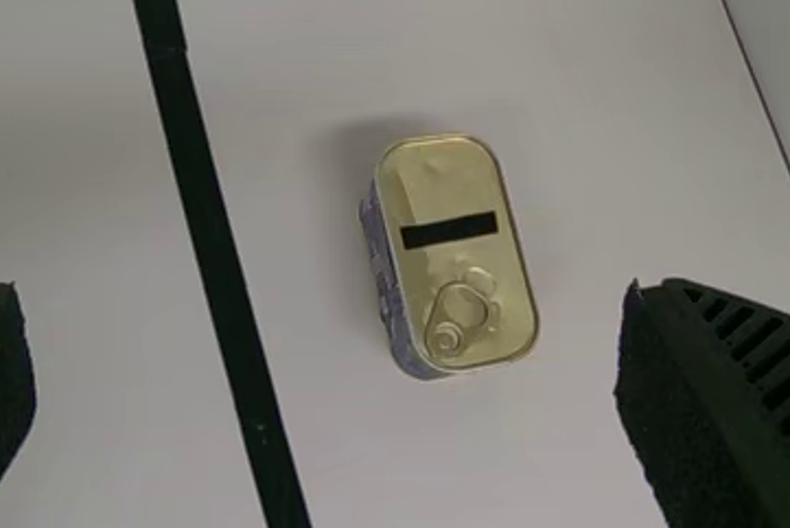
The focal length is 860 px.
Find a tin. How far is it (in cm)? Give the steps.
Position in the image: (456, 264)
Opposite edges: (418, 136), (472, 368)
Size in the image = sqrt((472 - 418)^2 + (368 - 136)^2) = 238 px
True size: about 10.1 cm
Depth = focal length * true size / size in the image = 860 * 10.1 / 238 = 36.5 cm
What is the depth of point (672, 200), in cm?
44.7
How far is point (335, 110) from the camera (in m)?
0.416
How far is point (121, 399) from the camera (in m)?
0.359
